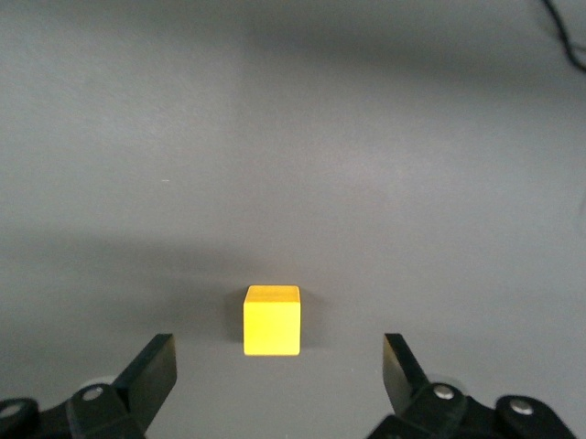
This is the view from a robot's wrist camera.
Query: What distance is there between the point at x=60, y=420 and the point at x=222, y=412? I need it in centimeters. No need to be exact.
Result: 31cm.
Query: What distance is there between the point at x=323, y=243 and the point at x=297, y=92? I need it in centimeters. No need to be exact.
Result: 15cm.
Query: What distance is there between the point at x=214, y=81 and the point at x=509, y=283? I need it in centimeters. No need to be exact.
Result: 36cm.
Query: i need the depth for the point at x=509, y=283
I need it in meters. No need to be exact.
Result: 0.37m.
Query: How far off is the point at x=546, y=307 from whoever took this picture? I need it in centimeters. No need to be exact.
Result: 37cm.
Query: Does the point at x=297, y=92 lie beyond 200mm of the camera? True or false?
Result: True.
